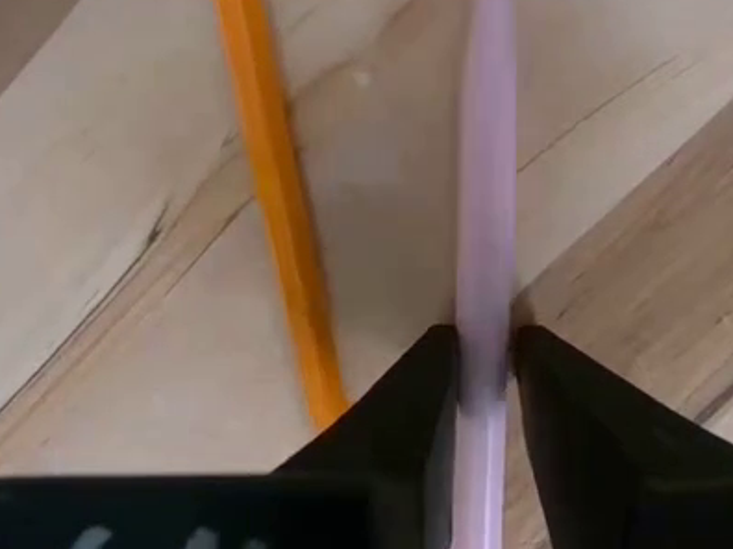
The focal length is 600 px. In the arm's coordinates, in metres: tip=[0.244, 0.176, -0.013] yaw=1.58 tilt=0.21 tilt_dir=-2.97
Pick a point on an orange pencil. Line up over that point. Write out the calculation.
Orange pencil: at (269, 172)
Spot straight below the gripper: (496, 351)
Offset right in the picture ≈ -0.039 m
Offset up in the picture ≈ 0.032 m
Picture right, in the arm's axes = (cos(yaw), sin(yaw)) = (cos(1.58), sin(1.58)) = (-0.009, 1.000)
Picture up, in the arm's axes = (-sin(yaw), cos(yaw)) = (-1.000, -0.009)
Move = offset right × picture right + offset up × picture up = -0.039 × (-0.009, 1.000) + 0.032 × (-1.000, -0.009) = (-0.032, -0.039) m
Target = tip + move = (0.244, 0.176) + (-0.032, -0.039) = (0.212, 0.137) m
Length of the move = √((-0.032)² + (-0.039)²) = 0.050 m
Lined up to begin with (within 0.02 m)? 0.050 ≥ 0.02, so no
